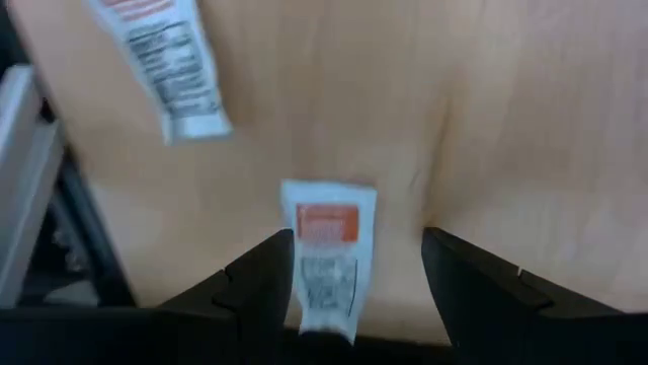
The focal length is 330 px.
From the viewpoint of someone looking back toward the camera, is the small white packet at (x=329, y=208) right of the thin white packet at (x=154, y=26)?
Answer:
no
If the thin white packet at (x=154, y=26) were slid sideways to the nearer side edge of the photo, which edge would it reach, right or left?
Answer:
left
